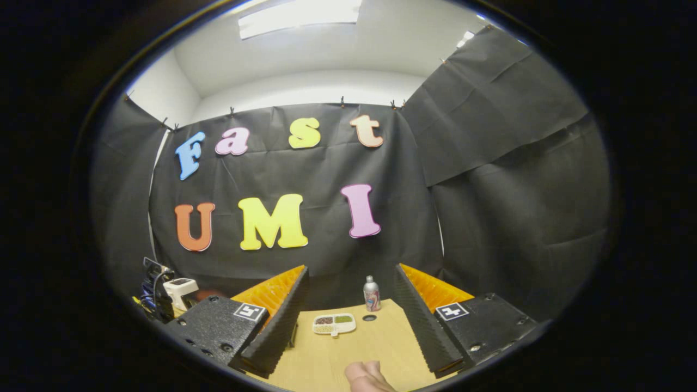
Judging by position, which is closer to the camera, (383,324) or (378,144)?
(383,324)

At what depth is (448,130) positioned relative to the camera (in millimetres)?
727

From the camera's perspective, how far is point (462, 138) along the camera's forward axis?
0.66 meters

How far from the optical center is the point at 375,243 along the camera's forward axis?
0.89 meters

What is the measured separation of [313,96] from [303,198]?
88.6 cm

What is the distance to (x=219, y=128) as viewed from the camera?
32.53 inches

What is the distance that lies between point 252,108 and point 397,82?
1712mm

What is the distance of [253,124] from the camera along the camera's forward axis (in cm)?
89.5

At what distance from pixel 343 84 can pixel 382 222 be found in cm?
165.4

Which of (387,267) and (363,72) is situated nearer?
(387,267)

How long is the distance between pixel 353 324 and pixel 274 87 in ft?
7.41

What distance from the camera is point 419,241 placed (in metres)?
0.91

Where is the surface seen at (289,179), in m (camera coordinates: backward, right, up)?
(-0.892, -0.315, 0.122)

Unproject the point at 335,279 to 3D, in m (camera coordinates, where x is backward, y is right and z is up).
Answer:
(-0.794, -0.066, -0.445)

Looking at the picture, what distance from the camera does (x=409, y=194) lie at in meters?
0.97

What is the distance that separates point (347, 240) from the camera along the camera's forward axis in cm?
84.8

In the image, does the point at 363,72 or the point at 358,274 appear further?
the point at 363,72

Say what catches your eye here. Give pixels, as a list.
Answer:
- ceiling light panel (299,11)
